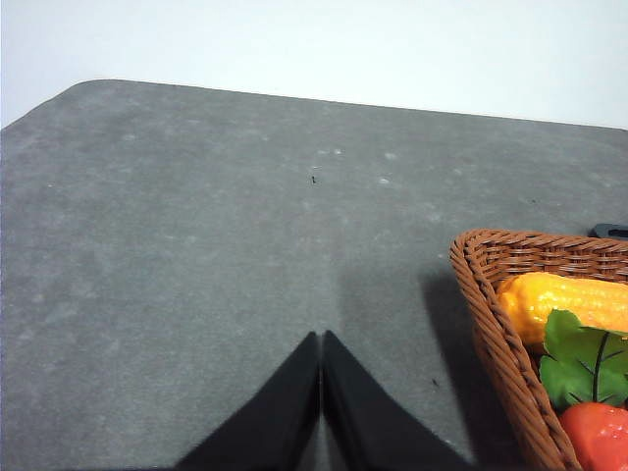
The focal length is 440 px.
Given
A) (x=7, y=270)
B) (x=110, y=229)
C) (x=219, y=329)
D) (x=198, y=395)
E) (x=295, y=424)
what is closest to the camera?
(x=295, y=424)

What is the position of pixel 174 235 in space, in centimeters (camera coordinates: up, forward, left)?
(0.0, 36.5, 12.4)

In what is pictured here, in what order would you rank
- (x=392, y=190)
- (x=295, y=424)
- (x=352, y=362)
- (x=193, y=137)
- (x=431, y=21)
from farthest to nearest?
(x=431, y=21) > (x=193, y=137) > (x=392, y=190) > (x=352, y=362) > (x=295, y=424)

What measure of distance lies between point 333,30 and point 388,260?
0.440 m

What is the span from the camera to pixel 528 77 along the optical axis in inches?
27.97

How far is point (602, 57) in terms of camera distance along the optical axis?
69.7 cm

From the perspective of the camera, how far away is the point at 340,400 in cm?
8.8

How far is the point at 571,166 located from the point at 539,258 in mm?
359

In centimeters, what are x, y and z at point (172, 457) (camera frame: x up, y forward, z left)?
(-10.6, 21.3, 7.3)

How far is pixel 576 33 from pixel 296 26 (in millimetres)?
422

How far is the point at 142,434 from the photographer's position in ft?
0.725

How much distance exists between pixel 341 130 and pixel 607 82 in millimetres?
454

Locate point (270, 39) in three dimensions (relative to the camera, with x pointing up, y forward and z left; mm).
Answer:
(291, 667, 84)

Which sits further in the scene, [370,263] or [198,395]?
[370,263]

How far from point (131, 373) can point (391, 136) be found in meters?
0.467

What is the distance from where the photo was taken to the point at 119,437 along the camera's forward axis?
0.716ft

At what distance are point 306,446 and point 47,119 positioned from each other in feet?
1.914

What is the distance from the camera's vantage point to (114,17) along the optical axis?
645 millimetres

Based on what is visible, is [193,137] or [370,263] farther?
[193,137]

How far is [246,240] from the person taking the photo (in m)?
0.370

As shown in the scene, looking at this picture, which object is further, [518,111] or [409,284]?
[518,111]

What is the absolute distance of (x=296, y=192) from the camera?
17.73 inches

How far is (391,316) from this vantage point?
1.024 ft
